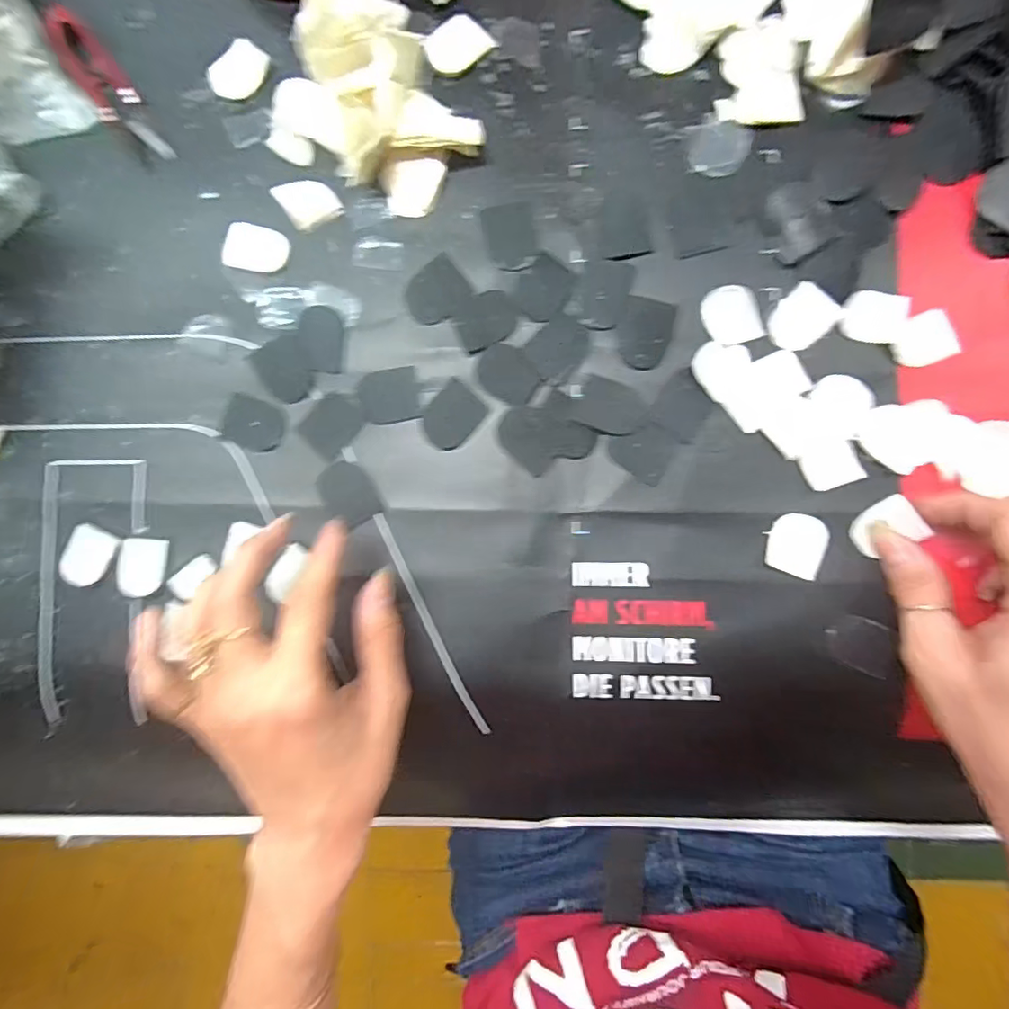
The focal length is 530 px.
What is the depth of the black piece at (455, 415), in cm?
27.6
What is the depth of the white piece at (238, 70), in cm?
28.8
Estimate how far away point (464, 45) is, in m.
0.274
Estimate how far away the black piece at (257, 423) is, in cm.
28.6
